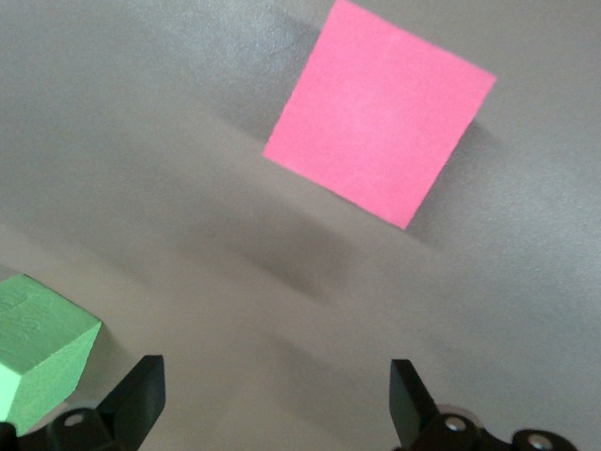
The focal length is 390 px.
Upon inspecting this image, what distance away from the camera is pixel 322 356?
222 mm

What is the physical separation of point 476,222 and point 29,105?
25.0 cm

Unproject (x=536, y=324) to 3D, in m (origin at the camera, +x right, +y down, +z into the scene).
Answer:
(0.125, 0.053, 0.201)

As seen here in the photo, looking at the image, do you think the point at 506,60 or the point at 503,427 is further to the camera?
the point at 503,427

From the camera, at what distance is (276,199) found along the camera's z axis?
206mm

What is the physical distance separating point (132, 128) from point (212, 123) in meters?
0.046

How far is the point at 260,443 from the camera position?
241mm

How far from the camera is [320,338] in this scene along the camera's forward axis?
220 mm

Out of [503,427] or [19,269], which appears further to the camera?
[19,269]

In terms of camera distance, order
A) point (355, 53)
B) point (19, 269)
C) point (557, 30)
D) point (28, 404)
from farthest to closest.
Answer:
point (19, 269), point (28, 404), point (557, 30), point (355, 53)

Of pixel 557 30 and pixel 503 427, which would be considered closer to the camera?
pixel 557 30

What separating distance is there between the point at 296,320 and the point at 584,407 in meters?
0.166

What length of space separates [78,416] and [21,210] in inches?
6.89

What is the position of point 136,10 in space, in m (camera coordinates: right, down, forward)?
(-0.083, -0.109, 0.195)

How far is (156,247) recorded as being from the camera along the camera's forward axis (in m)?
0.222

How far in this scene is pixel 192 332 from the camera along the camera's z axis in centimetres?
23.1

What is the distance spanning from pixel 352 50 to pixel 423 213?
0.317 feet

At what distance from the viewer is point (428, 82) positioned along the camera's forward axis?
12.9 cm

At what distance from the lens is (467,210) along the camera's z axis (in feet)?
0.635

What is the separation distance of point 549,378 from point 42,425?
1.073 feet

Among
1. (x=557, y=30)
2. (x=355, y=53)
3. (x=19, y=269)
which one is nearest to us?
(x=355, y=53)

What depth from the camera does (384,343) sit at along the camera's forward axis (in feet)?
0.705

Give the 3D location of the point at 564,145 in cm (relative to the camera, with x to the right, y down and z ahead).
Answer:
(12.6, -3.8, 18.1)
